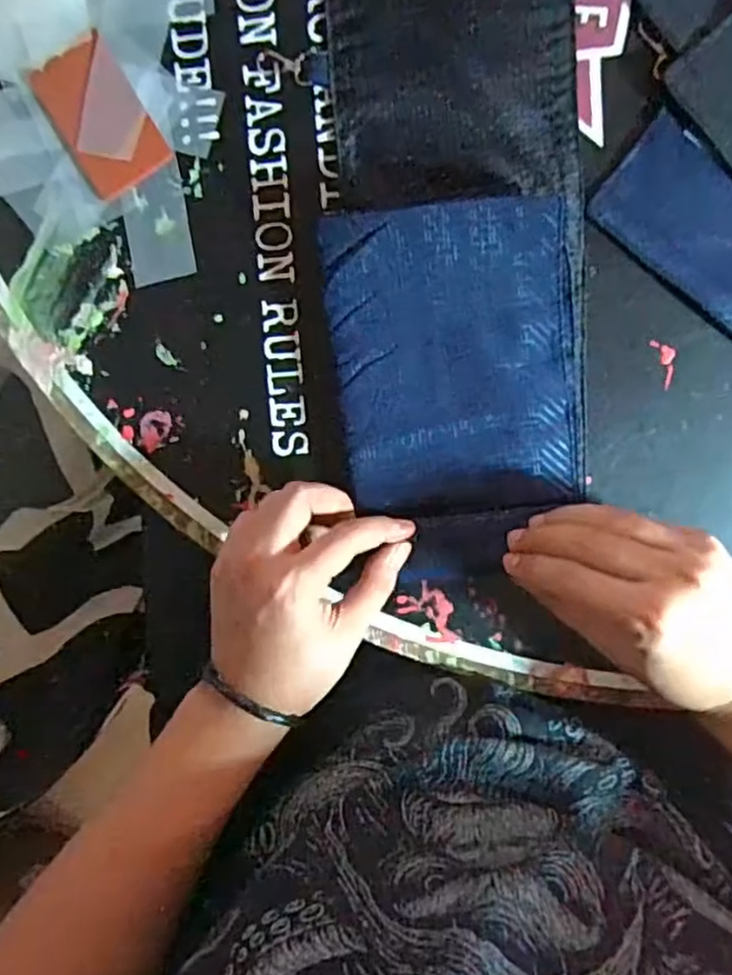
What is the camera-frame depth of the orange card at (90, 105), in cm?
40.6
